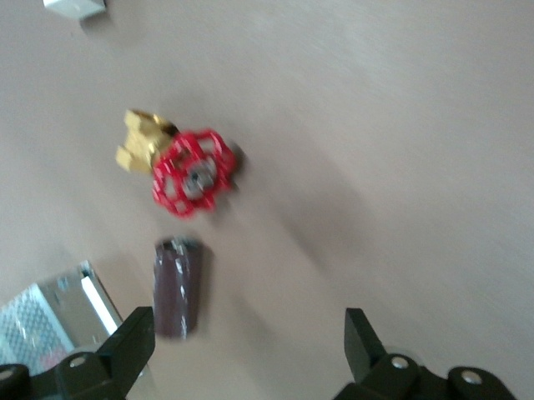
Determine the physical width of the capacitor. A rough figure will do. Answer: approx. 1 inch
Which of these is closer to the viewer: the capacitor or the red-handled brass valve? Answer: the red-handled brass valve
